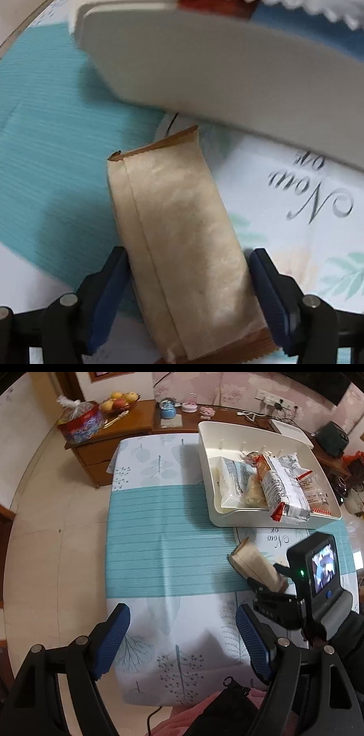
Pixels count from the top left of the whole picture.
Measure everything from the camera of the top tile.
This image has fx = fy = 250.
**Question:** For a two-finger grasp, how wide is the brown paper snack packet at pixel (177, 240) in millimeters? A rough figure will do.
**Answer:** 52

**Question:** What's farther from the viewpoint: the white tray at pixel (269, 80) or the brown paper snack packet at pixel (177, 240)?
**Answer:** brown paper snack packet

